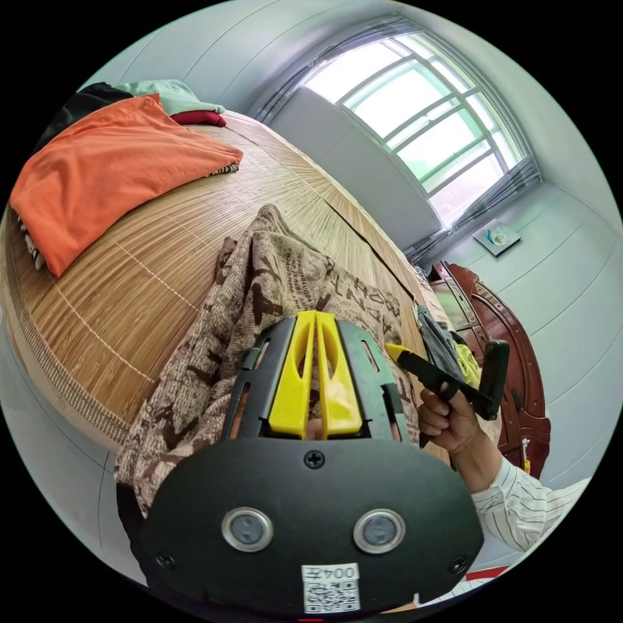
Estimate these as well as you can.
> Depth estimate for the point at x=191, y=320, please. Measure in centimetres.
15.2 centimetres
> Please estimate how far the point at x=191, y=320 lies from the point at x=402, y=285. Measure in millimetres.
1026 millimetres
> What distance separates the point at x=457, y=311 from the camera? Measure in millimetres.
1566 millimetres
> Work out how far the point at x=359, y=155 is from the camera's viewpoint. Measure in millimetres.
1776 millimetres
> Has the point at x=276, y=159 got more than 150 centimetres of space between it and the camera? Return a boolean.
false
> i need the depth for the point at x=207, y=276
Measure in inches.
7.3 inches
